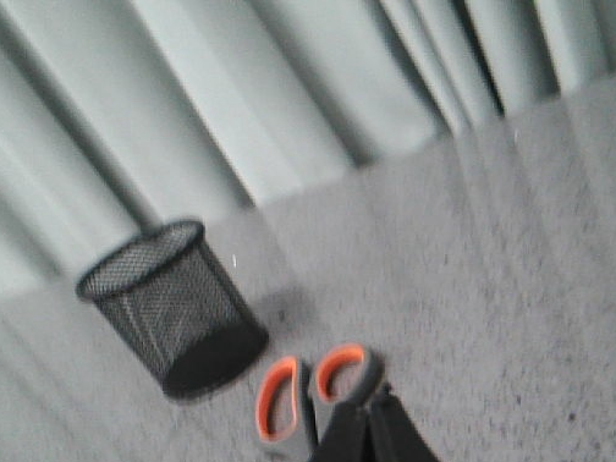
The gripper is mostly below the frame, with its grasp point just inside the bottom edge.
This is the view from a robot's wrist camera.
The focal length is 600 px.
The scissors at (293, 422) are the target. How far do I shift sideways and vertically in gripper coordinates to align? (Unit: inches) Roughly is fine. In the gripper frame, pointing the fingers straight at the scissors at (293, 422) calls for a shift of 2 inches left and 4 inches down.
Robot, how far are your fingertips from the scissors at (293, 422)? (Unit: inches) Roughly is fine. The fingertips are 8 inches from the scissors at (293, 422).
